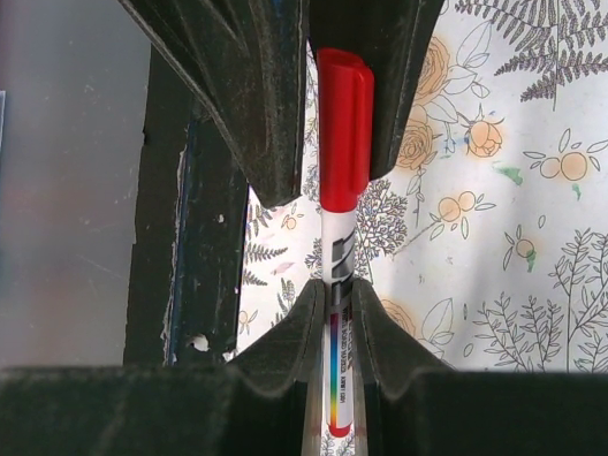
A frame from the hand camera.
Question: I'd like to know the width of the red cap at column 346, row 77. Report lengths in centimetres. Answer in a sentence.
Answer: I'd put it at 1.3 cm.

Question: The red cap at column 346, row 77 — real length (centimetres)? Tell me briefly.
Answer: Approximately 4.1 cm.

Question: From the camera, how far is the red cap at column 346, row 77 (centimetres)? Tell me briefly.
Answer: 10.6 cm or so.

